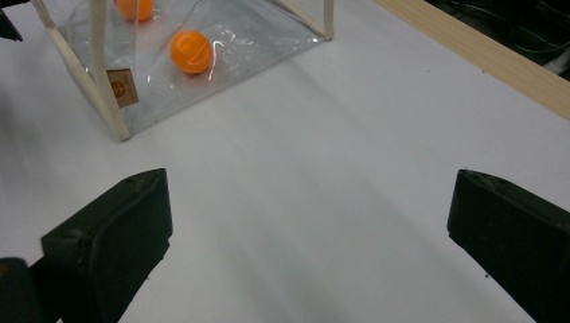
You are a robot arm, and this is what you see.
If a hook dragged the orange ball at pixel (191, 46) horizontally until it reached the nearer side edge of the picture, would it move right or left? Format: JSON
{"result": "left"}
Poking the orange ball so it moves away from the image's vertical centre line: left or right side? Format: JSON
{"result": "right"}
